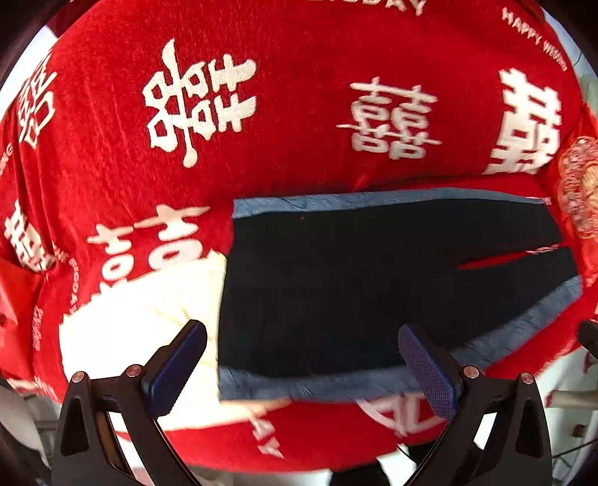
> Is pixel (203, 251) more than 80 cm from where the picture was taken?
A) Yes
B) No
B
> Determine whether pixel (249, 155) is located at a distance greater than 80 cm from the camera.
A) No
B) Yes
A
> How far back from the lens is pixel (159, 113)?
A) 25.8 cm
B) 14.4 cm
A
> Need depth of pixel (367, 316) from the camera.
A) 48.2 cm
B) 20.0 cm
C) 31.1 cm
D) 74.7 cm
C
